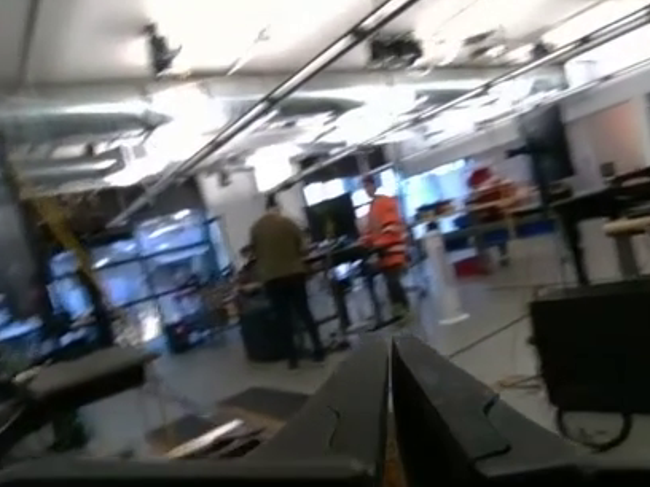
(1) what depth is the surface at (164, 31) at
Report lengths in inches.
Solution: 150.8in
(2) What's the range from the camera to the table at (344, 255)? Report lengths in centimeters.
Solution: 453.3cm
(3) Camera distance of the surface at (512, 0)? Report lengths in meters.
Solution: 4.258m
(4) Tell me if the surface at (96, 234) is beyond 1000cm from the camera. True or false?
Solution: False
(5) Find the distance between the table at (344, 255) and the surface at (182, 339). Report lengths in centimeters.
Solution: 195.6cm
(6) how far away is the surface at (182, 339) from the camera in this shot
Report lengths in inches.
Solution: 206.2in
